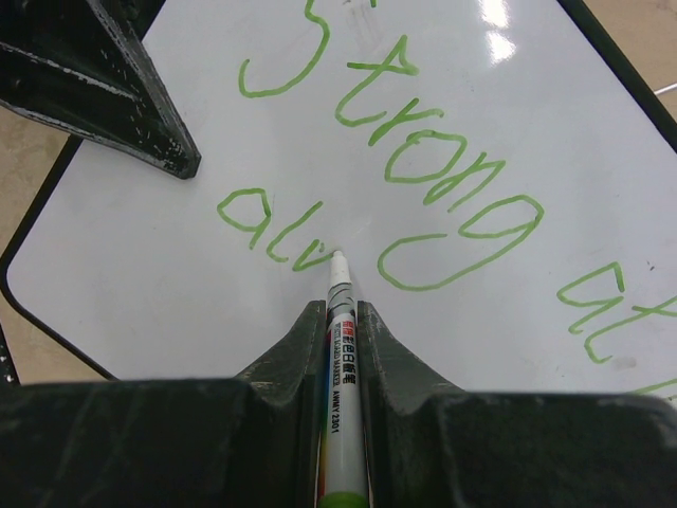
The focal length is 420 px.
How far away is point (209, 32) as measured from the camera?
163 mm

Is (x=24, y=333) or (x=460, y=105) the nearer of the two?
(x=460, y=105)

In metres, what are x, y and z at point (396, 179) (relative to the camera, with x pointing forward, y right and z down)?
(0.175, 0.021, -0.034)

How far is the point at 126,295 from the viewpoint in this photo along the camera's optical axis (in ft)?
0.722

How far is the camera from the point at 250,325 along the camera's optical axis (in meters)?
0.215

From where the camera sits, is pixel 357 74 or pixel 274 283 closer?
pixel 357 74

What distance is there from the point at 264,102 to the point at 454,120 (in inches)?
3.03

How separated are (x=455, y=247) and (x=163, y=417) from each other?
0.164m

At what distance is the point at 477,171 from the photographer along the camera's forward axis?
169 mm

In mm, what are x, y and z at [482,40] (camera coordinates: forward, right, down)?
(150, 50, -80)

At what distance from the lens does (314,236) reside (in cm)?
19.1

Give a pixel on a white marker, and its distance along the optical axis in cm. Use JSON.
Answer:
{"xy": [341, 361], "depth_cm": 11.3}

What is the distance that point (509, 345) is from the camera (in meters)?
0.197

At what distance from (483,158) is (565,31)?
5.0cm

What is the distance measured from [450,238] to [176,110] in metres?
0.131

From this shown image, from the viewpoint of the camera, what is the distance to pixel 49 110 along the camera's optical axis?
17.0cm

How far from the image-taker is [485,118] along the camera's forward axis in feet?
0.525

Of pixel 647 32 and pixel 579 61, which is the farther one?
pixel 647 32
